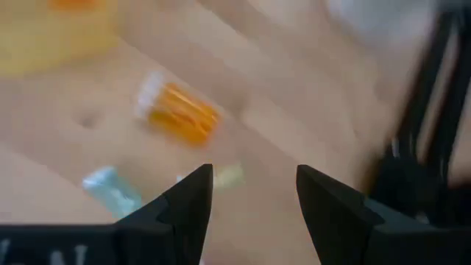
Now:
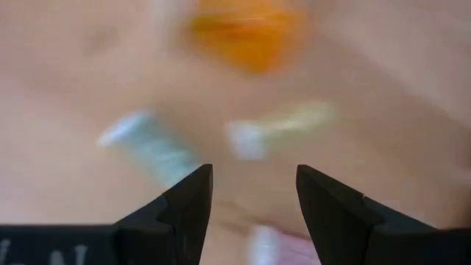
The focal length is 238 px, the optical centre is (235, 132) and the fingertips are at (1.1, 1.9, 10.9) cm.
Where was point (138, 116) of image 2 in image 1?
[109, 169]
